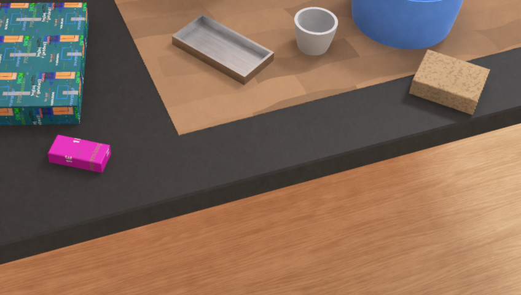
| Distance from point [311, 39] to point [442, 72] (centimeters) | 13.9 cm |
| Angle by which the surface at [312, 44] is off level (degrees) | 79 deg |
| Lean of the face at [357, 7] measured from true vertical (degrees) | 6 deg |
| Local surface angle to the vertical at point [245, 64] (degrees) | 90 deg |
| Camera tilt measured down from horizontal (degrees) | 47 deg |
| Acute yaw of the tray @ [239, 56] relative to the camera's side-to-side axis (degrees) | 37 deg |
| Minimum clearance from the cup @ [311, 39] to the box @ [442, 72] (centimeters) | 9.5 cm |
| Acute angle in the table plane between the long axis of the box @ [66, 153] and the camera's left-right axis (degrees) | 12 deg |
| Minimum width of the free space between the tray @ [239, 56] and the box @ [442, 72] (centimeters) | 14.6 cm |
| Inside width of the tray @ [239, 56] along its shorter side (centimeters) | 4.5 cm |
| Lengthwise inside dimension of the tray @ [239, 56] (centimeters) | 9.3 cm |
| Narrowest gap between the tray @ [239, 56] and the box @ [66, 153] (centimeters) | 15.6 cm |
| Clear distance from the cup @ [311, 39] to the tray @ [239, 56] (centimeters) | 3.1 cm |
